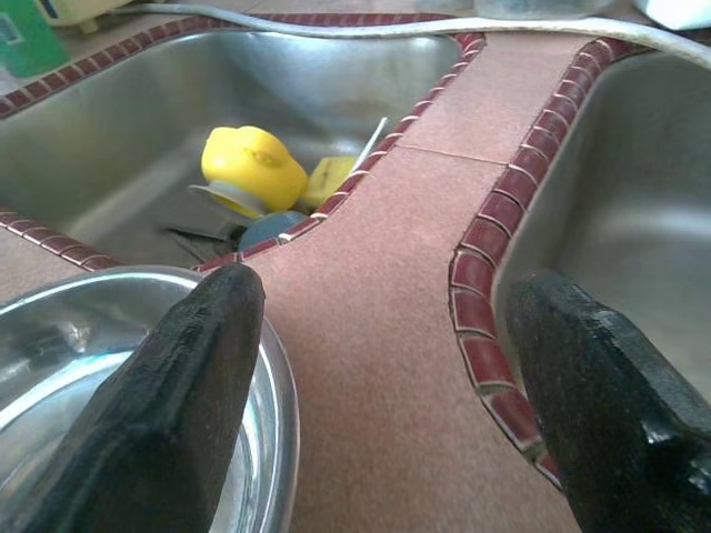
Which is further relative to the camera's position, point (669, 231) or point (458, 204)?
point (669, 231)

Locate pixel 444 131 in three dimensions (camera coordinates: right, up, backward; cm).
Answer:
(4.9, 7.0, -24.6)

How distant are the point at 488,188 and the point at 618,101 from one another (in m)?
0.18

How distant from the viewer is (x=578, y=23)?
11.71 inches

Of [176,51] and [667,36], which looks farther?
[176,51]

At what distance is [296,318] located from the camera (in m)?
0.17

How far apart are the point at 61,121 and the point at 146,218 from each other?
127mm

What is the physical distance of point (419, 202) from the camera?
20.4cm

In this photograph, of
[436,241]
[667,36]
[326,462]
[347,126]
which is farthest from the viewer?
[347,126]

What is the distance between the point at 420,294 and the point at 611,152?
10.17 inches

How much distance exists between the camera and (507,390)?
13.6 centimetres

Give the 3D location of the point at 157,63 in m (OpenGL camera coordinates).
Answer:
(-0.234, 0.231, -0.527)

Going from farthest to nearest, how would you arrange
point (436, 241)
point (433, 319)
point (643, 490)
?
point (436, 241), point (433, 319), point (643, 490)

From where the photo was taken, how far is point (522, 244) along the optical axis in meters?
0.20

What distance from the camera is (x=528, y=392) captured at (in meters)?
0.10

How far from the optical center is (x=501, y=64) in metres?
0.29

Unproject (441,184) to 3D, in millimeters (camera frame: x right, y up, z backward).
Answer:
(41, 35, -210)

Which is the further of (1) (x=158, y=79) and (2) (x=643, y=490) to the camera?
(1) (x=158, y=79)

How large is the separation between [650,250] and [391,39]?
282mm

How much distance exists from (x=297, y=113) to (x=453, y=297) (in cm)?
41.7

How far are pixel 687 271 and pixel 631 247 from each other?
42 millimetres

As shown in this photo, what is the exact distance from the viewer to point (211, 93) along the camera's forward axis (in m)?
0.56

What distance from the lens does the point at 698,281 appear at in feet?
1.11
